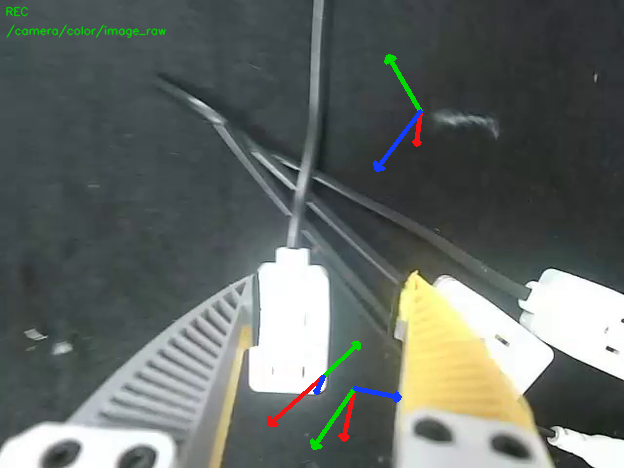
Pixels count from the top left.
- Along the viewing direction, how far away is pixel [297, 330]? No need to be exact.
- Roughly 15 cm.
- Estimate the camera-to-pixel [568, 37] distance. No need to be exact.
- Roughly 16 cm.
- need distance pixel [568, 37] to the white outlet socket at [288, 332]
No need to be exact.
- Roughly 14 cm.
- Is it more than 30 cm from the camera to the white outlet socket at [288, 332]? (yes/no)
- No.
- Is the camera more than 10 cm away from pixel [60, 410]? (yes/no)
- Yes.
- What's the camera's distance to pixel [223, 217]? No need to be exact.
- Roughly 17 cm.
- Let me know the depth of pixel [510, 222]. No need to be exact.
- Roughly 17 cm.
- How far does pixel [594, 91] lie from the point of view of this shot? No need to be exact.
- Roughly 16 cm.
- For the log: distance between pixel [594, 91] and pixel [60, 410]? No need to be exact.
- Roughly 24 cm.
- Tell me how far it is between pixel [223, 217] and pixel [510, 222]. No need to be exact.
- Roughly 11 cm.
